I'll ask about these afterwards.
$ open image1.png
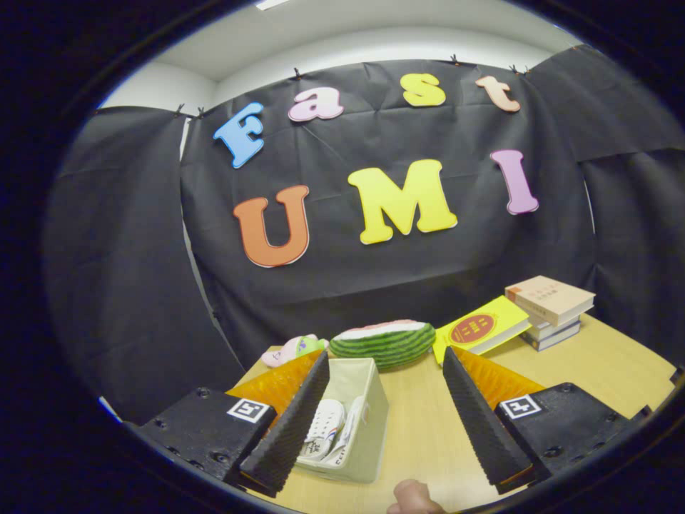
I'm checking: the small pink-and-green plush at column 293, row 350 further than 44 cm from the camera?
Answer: yes
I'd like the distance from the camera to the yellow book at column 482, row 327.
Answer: 48.9 cm
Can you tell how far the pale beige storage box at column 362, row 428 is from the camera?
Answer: 24.0 cm
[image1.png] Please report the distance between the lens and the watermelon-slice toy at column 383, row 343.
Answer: 53.1 cm
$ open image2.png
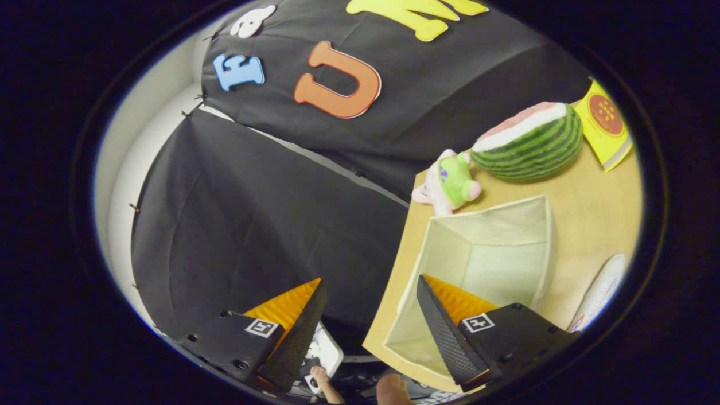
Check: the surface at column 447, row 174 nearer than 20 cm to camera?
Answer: no
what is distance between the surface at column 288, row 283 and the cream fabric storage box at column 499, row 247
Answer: 77.3 cm
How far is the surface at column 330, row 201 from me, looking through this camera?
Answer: 85.7 cm
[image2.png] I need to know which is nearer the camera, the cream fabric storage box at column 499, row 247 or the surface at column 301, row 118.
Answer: the cream fabric storage box at column 499, row 247
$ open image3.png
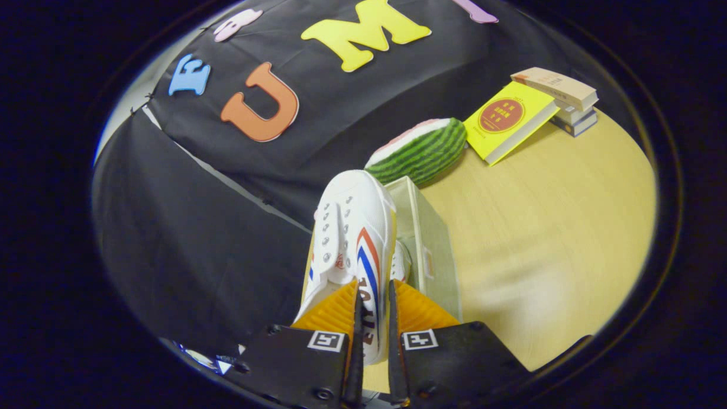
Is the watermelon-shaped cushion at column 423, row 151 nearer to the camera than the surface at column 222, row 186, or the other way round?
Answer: the watermelon-shaped cushion at column 423, row 151
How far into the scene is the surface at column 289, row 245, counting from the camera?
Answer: 91.3 cm
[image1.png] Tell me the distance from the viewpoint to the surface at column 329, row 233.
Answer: 82.1 cm
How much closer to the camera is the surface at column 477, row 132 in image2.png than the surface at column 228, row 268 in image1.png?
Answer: 43.2 cm
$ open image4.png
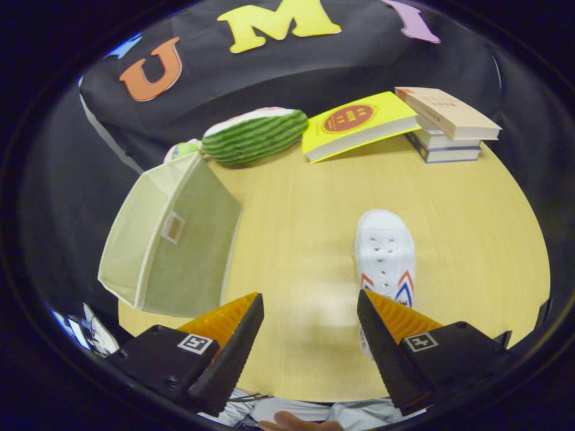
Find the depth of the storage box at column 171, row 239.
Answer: 23.5 cm
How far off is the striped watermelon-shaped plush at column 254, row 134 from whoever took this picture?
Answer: 41.1 cm
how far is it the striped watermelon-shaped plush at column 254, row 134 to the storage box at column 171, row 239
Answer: 32.0 cm
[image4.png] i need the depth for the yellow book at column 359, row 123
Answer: 34.3 cm
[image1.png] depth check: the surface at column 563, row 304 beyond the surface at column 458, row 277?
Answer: no
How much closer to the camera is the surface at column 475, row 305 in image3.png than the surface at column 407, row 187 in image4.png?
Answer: 9.2 cm
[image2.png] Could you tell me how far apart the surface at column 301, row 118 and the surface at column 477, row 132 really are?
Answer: 71.1 cm
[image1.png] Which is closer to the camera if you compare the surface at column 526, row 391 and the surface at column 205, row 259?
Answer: the surface at column 526, row 391
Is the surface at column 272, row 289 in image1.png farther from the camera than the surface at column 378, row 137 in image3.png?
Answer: yes
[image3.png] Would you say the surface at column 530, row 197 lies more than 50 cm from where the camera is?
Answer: no
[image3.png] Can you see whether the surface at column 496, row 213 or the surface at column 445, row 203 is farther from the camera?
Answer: the surface at column 445, row 203
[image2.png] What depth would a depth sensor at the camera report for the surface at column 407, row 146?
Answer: 67.8 cm
